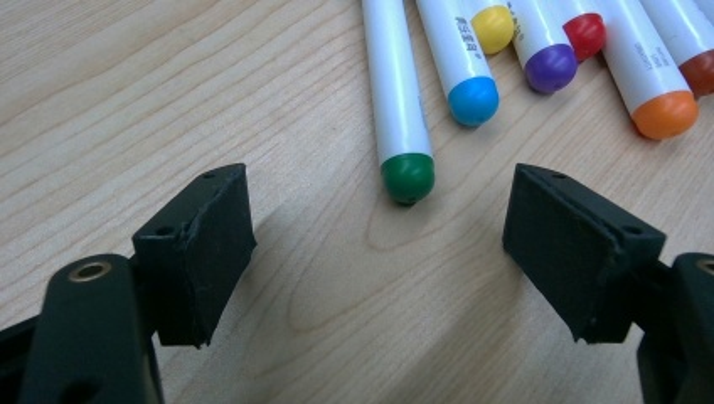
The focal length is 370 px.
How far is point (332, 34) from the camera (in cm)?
13.6
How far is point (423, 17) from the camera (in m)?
0.126
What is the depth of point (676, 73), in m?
0.111
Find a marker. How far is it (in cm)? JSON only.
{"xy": [399, 127], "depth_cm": 10.2}
